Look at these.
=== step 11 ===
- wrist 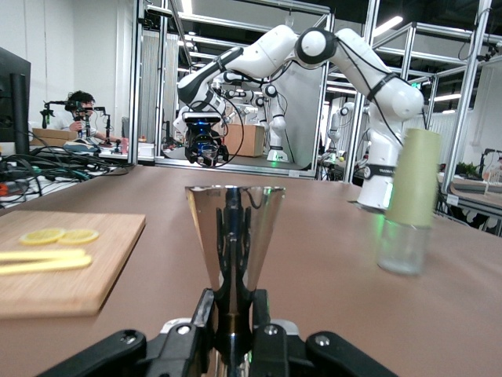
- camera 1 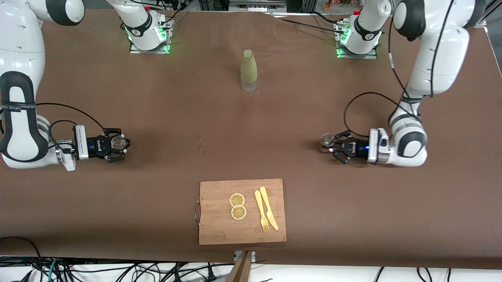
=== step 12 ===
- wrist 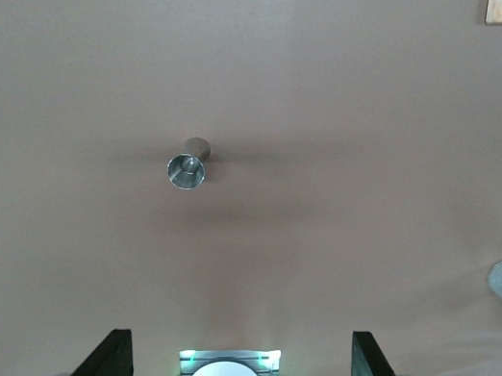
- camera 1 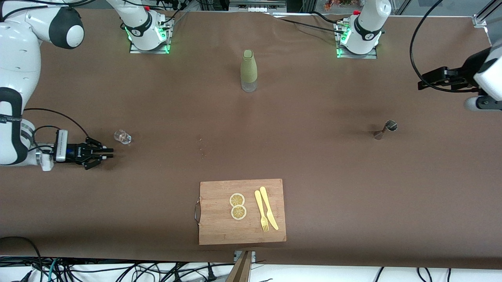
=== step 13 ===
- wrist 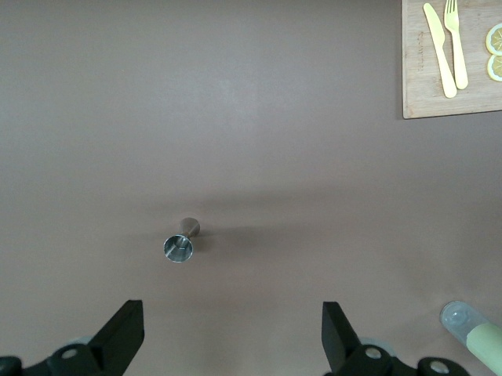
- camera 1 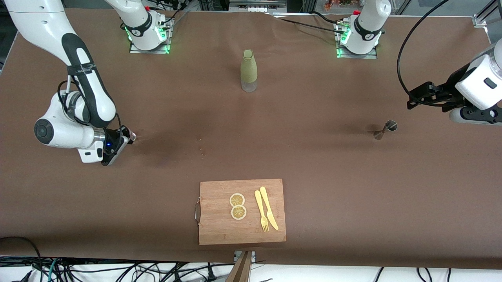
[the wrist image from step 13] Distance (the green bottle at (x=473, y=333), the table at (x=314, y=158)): 46.6 centimeters
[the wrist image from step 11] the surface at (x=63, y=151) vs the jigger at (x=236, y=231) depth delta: 116.3 centimeters
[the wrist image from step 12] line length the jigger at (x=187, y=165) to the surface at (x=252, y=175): 14.0 centimeters
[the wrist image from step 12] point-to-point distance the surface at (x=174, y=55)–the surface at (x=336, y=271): 45.4 centimeters
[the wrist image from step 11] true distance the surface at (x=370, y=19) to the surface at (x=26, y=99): 160.5 centimeters
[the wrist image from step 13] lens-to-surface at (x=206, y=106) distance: 56.5 centimeters
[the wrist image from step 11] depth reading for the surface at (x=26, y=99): 105.7 centimeters
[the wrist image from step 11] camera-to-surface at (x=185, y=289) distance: 38.1 centimeters
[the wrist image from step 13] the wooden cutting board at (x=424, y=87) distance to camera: 56.6 centimeters
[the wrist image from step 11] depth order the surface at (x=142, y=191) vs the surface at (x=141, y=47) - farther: the surface at (x=141, y=47)
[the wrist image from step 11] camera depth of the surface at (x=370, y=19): 157.5 centimeters
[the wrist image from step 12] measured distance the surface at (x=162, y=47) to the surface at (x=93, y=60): 10.0 centimeters
